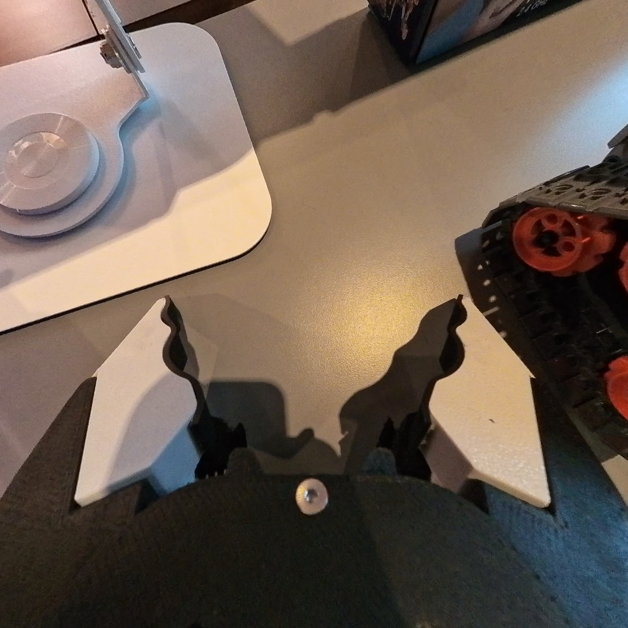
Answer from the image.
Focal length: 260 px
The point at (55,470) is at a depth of 5.7 centimetres.
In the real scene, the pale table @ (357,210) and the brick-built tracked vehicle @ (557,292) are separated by 11.1 centimetres, point to point.
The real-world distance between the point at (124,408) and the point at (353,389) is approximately 9.5 centimetres.
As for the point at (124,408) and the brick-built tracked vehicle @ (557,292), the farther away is the brick-built tracked vehicle @ (557,292).
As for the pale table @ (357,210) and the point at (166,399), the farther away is the pale table @ (357,210).
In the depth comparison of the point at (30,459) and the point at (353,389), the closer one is the point at (30,459).
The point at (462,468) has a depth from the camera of 5.8 centimetres.
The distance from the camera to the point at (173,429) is 6.4 centimetres.
